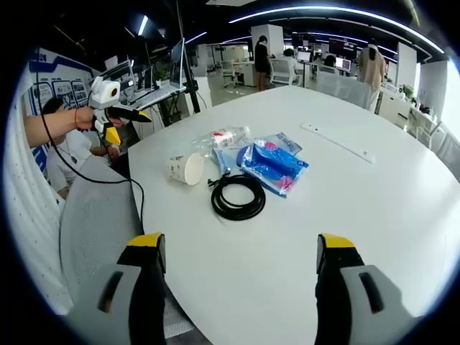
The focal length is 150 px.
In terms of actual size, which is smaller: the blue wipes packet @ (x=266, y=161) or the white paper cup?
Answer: white paper cup
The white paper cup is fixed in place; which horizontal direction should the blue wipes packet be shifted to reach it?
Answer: left
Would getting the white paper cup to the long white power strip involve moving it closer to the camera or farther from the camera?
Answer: farther
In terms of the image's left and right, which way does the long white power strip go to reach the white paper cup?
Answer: left
